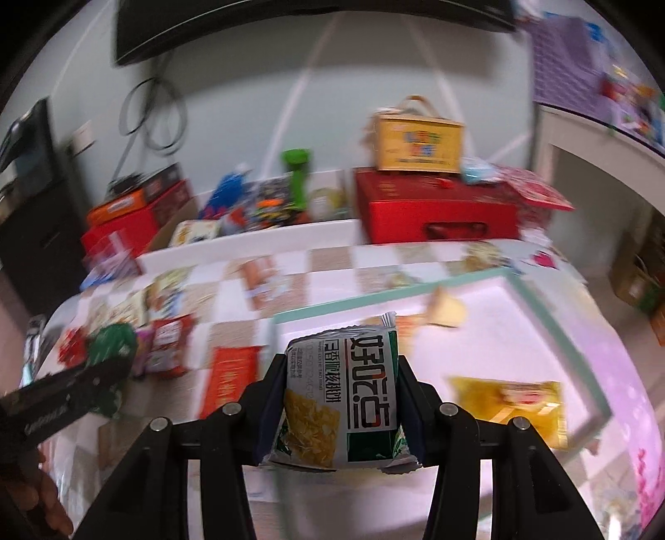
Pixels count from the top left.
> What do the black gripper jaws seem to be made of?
Hard black plastic
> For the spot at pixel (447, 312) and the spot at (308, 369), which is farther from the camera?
The spot at pixel (447, 312)
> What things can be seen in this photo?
Snack packets, a tray, a checkered tablecloth, boxes, a cable, a wall screen and a black gripper
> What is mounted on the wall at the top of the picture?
It looks like a large black screen, such as a television.
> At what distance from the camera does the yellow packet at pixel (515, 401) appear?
13.6 cm
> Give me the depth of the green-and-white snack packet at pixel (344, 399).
9.3 cm
